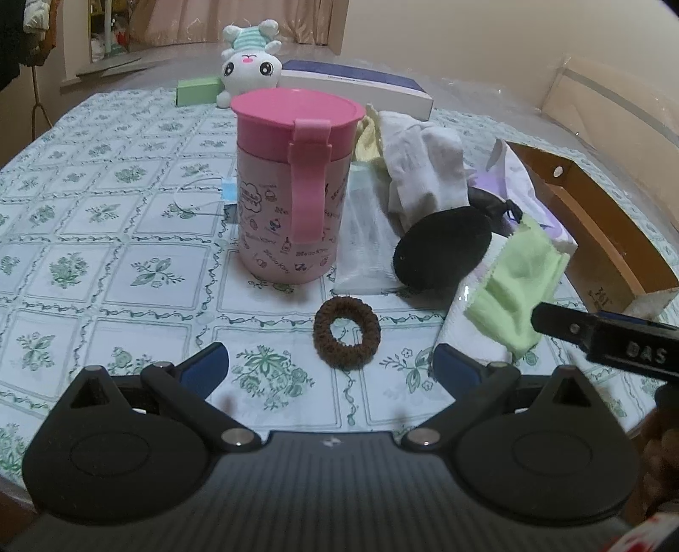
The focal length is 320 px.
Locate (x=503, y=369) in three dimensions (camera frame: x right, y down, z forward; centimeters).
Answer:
(5.4, 3.2, 8.5)

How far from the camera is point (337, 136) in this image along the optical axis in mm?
178

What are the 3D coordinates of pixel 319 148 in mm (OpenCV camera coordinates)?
(-7, -69, 172)

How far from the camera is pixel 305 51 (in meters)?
1.31

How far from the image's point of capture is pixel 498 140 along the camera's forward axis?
0.43 m

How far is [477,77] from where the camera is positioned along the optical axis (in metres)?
1.28

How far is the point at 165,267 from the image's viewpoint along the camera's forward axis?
0.794 feet

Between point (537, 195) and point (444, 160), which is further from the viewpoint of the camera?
point (537, 195)

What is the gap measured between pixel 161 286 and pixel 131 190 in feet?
0.56

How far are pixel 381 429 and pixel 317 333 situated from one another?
77mm

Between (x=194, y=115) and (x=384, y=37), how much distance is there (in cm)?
111.5

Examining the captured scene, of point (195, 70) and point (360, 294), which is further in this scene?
point (195, 70)

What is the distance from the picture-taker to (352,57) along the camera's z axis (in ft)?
3.96

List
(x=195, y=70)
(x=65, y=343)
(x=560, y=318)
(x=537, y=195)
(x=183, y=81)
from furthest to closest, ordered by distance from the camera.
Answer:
(x=195, y=70)
(x=183, y=81)
(x=537, y=195)
(x=65, y=343)
(x=560, y=318)

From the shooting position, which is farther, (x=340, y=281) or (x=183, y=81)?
(x=183, y=81)

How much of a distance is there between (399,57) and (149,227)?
1.42m

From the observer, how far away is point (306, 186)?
184 millimetres

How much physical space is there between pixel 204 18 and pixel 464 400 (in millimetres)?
2323

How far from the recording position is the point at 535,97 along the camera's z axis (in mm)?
1343

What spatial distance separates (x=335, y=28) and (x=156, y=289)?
1.72 meters

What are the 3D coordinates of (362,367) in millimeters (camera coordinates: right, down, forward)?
(21, 67, 209)

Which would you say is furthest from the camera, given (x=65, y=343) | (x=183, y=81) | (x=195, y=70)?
(x=195, y=70)

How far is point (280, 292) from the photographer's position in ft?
0.81
